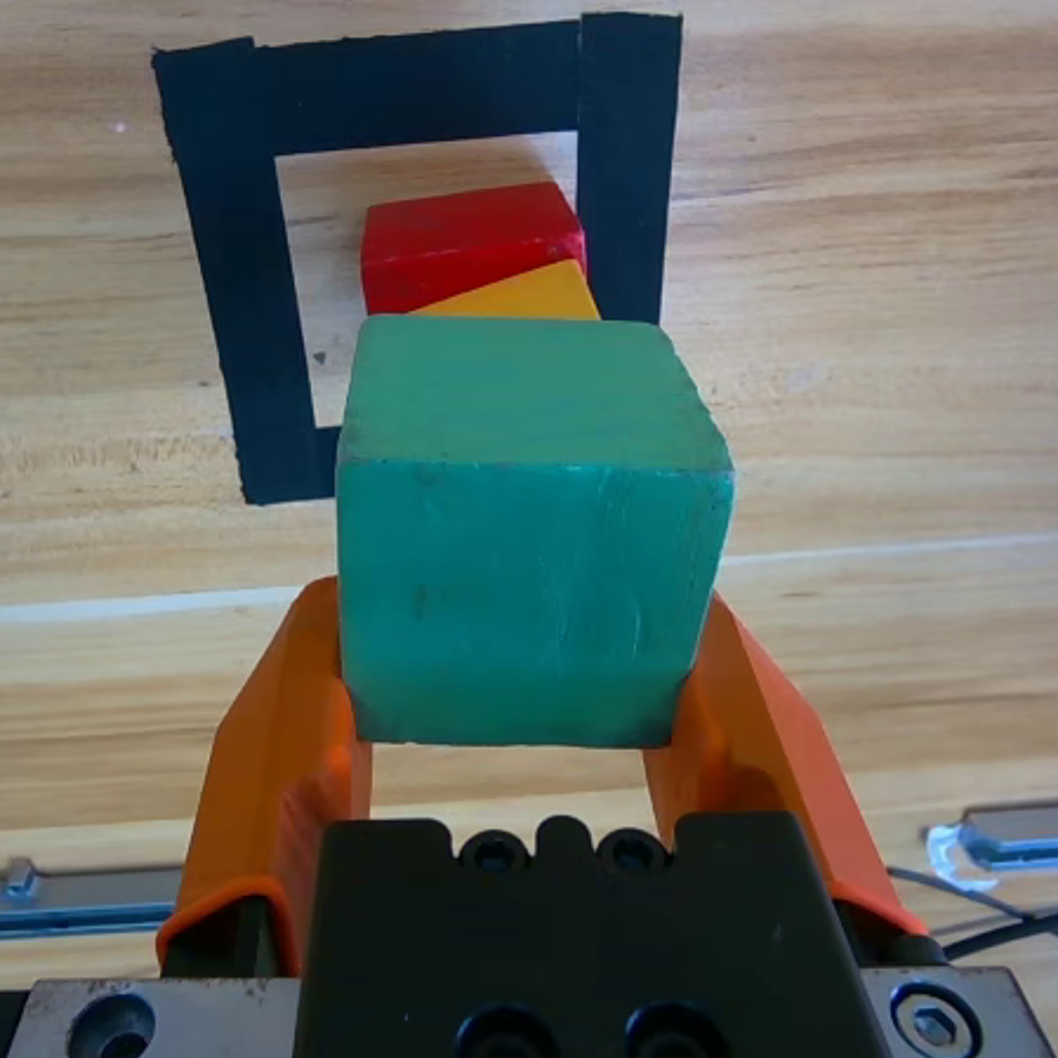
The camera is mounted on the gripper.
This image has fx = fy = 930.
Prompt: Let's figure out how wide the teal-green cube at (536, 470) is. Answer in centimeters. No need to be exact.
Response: ~4 cm.

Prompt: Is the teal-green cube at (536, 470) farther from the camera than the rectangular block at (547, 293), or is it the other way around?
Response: The rectangular block.

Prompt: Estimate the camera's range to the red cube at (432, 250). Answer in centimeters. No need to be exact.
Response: ~16 cm.

